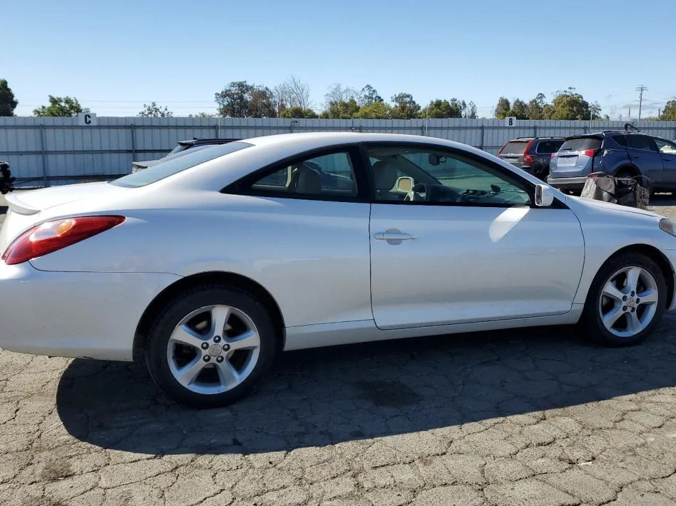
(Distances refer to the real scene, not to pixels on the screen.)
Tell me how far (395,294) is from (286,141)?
3.81 ft

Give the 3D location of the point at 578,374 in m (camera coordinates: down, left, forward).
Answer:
(0.79, -1.57, 4.26)

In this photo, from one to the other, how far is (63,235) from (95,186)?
0.89 m

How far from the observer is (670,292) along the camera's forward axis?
4.87m

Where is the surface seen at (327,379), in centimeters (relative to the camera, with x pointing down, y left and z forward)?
(81, 7, 420)

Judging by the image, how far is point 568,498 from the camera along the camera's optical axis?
281 cm

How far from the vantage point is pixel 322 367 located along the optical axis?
4.42 metres

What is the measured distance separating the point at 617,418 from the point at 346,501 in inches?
67.4

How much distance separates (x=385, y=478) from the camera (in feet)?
9.76

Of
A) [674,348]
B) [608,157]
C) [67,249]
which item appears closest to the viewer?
[67,249]

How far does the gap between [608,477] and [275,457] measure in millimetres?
1555

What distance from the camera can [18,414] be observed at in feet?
12.0

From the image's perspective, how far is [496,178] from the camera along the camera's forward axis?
175 inches

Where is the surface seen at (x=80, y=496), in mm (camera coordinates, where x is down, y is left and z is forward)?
(1055, 1116, 2837)

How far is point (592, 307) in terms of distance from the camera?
4.63m

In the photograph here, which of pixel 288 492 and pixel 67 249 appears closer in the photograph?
pixel 288 492

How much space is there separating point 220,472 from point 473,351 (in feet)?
7.48

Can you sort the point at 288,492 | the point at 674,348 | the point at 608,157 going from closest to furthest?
the point at 288,492
the point at 674,348
the point at 608,157

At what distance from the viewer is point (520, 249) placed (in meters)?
4.30

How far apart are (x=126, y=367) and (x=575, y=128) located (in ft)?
99.1

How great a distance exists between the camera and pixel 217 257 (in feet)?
11.6

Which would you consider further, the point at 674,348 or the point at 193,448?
the point at 674,348

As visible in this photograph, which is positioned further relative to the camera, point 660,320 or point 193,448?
point 660,320
